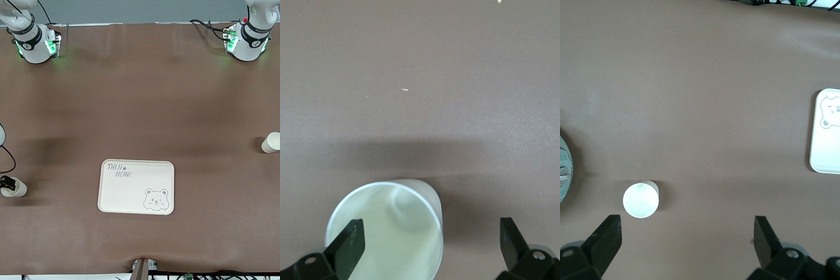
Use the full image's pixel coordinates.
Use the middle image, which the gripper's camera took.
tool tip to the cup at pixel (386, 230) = 6.5 centimeters
